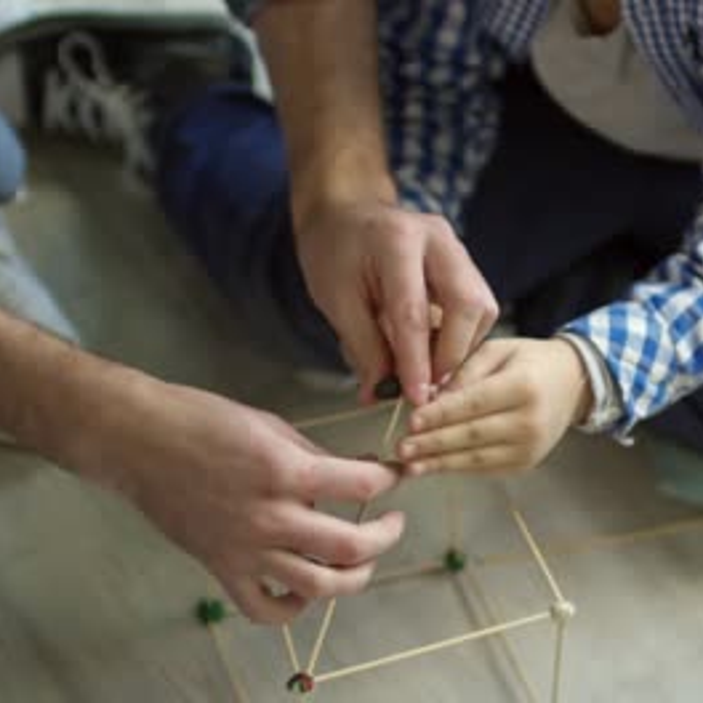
- true width of the wooden stick located at (432, 648): 3 millimetres
- the navy blue pants observed depth: 1116 millimetres
